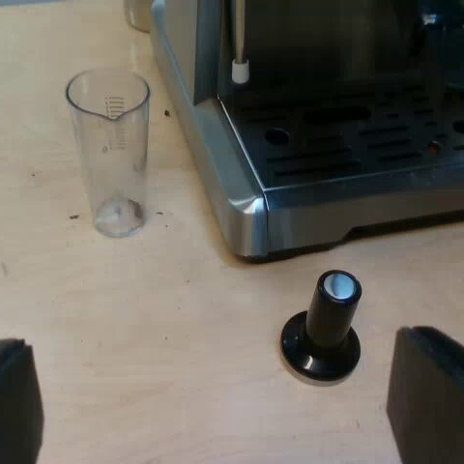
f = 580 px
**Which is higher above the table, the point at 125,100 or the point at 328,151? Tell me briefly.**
It's the point at 125,100.

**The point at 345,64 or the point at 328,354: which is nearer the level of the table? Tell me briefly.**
It's the point at 328,354.

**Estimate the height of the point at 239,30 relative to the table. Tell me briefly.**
It's 4.6 inches up.

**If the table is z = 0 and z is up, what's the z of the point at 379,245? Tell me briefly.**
It's 0.0 inches up.

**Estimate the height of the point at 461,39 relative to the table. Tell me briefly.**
It's 7.6 inches up.

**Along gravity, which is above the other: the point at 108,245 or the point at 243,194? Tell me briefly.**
The point at 243,194 is higher.

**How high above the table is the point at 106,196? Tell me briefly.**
It's 1.6 inches up.

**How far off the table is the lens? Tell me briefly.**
The camera is at 12.7 inches.

